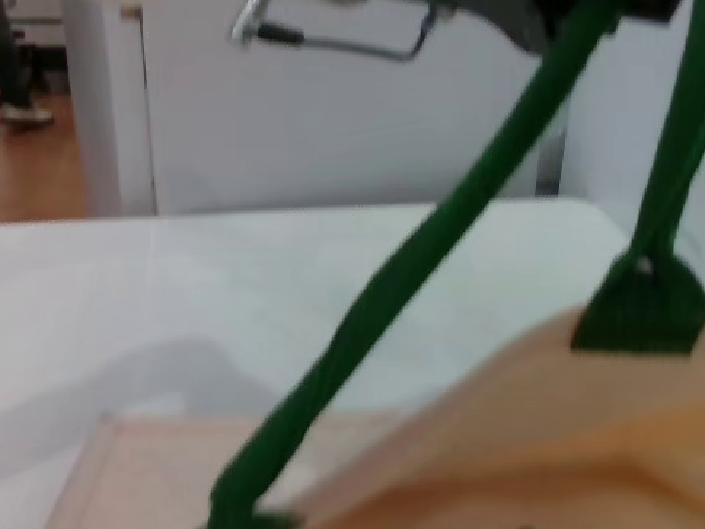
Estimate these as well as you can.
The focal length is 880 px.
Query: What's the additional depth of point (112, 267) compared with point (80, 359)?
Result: Roughly 12.2 centimeters farther from the camera.
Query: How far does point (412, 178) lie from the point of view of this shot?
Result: Approximately 85.3 centimeters.
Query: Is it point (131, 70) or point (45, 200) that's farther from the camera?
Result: Farther: point (45, 200)
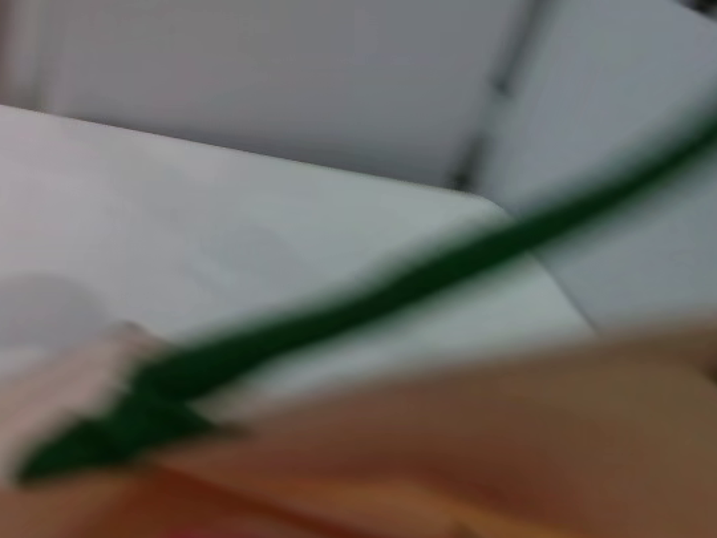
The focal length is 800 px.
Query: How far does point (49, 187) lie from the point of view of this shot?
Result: Approximately 54.2 centimeters.
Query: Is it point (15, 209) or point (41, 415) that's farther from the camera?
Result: Farther: point (15, 209)
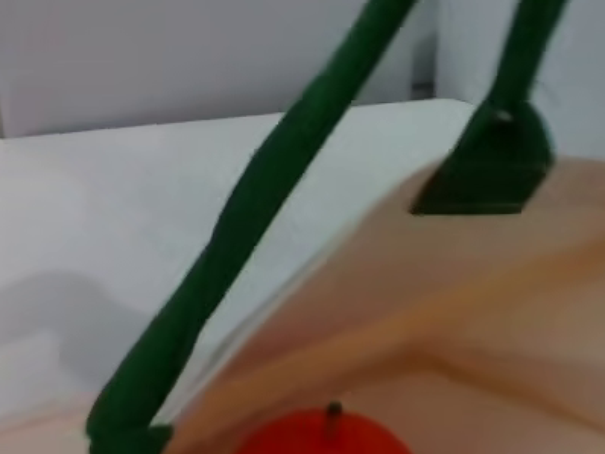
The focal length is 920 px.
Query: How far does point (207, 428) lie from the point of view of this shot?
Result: Approximately 43.4 centimeters.
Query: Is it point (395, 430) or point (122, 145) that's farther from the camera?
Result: Farther: point (122, 145)
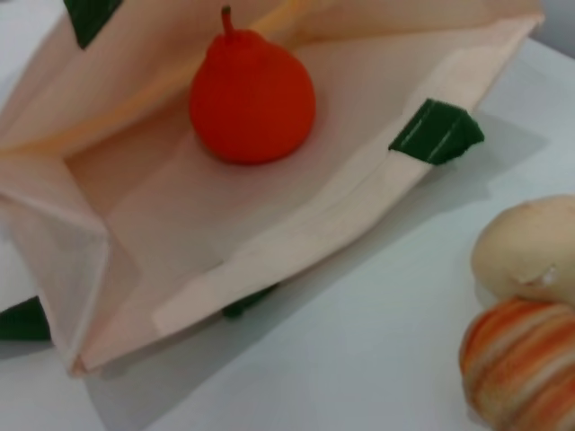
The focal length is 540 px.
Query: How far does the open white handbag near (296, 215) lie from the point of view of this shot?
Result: Approximately 32.0 centimeters.
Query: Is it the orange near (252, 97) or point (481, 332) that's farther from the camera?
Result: Farther: the orange near (252, 97)
